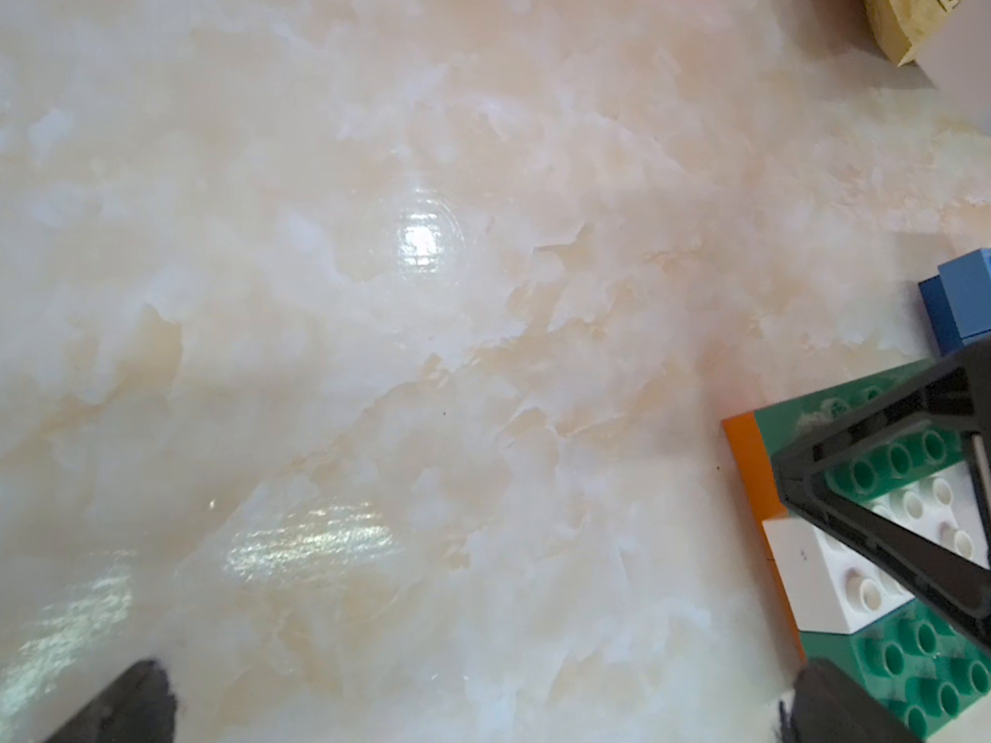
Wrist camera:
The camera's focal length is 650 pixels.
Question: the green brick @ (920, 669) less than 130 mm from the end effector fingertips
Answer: no

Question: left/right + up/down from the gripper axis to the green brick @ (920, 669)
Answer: right 125 mm, then down 81 mm

